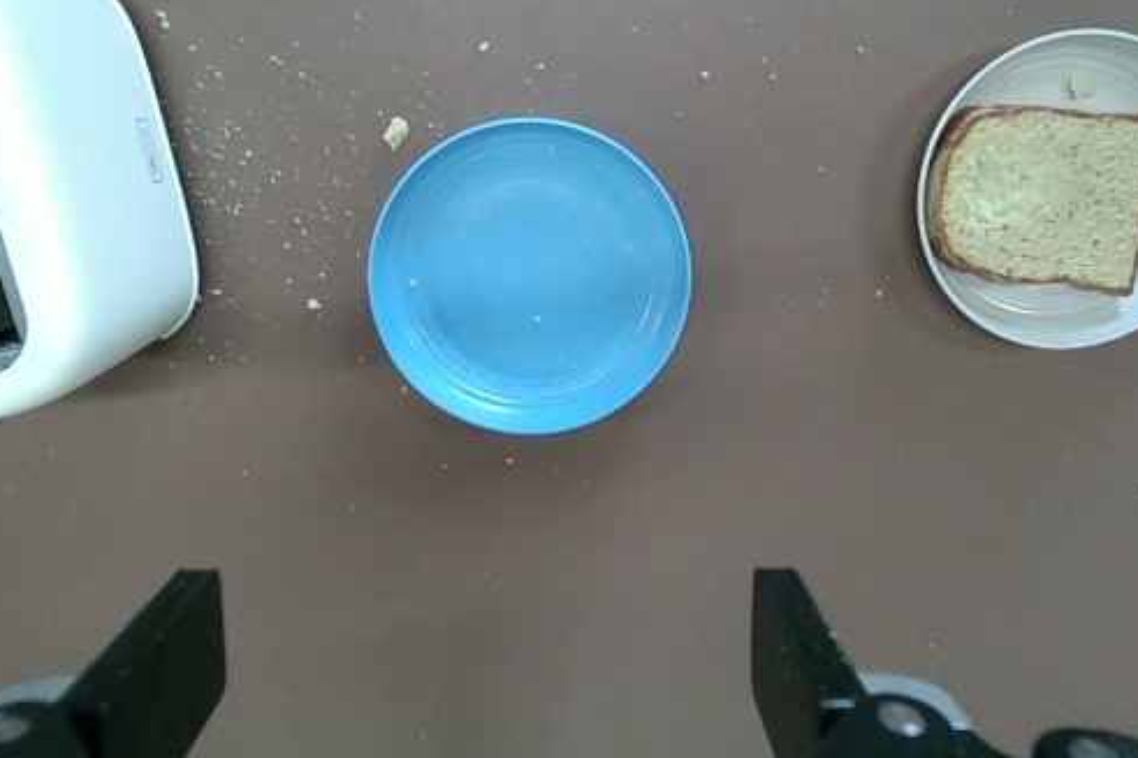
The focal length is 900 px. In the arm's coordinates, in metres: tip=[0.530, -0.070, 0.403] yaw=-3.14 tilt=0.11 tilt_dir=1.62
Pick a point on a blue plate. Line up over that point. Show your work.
Blue plate: at (527, 249)
Spot straight below the gripper: (527, 220)
Offset right in the image ≈ -0.001 m
Offset up in the image ≈ -0.018 m
Image right, in the arm's axes = (cos(yaw), sin(yaw)) = (cos(-3.14), sin(-3.14)) = (-1.000, -0.002)
Image up, in the arm's axes = (-sin(yaw), cos(yaw)) = (0.002, -1.000)
Move = offset right × image right + offset up × image up = -0.001 × (-1.000, -0.002) + (-0.018) × (0.002, -1.000) = (0.001, 0.018) m
New position = tip + move = (0.530, -0.070) + (0.001, 0.018) = (0.531, -0.052) m
Distance to move = √(0.001² + 0.018²) = 0.018 m
Lined up already (within 0.02 m)? 0.018 < 0.02, so yes
